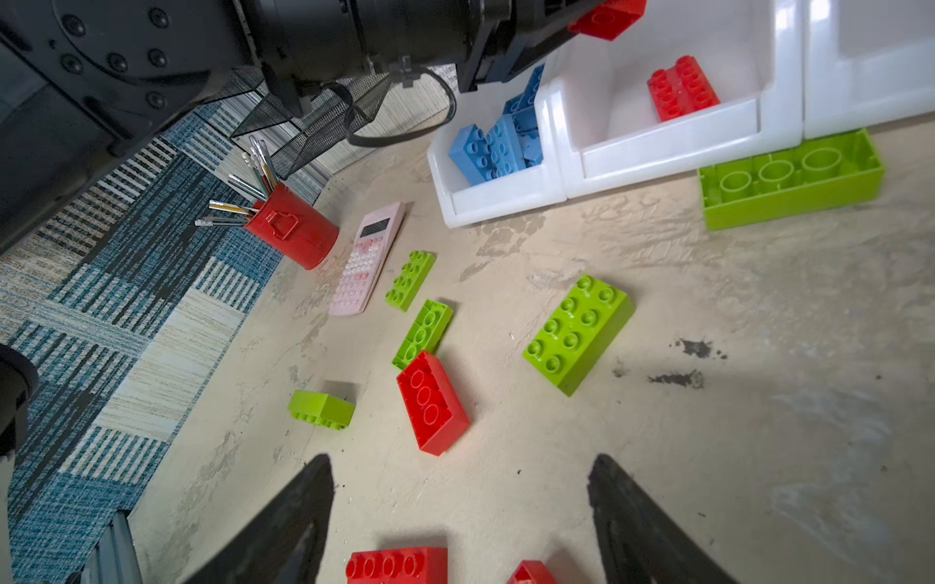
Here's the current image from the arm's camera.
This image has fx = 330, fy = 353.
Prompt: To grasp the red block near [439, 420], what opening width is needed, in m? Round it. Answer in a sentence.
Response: The physical width of the red block near [439, 420] comes out to 0.04 metres.

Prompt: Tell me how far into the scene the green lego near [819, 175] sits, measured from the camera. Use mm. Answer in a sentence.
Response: The camera sees the green lego near [819, 175] at a depth of 156 millimetres.

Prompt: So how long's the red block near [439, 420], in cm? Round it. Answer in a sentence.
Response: The object referred to as the red block near [439, 420] is roughly 7 centimetres long.

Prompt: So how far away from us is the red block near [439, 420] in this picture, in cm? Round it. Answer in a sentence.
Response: In this image, the depth of the red block near [439, 420] is roughly 22 centimetres.

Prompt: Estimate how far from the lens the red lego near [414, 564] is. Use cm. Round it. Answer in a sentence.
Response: The camera sees the red lego near [414, 564] at a depth of 18 centimetres.

